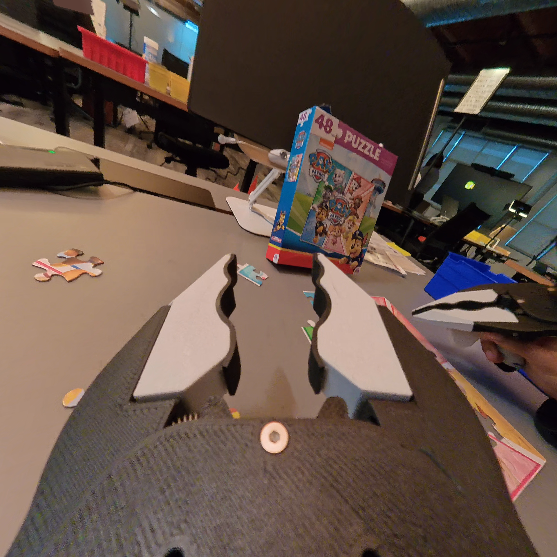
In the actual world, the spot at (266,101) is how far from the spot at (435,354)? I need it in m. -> 0.439 metres.
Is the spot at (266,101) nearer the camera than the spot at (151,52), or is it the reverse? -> The spot at (266,101).
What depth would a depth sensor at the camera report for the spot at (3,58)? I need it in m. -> 1.048 metres.
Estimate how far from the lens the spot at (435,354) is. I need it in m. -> 0.344 metres.
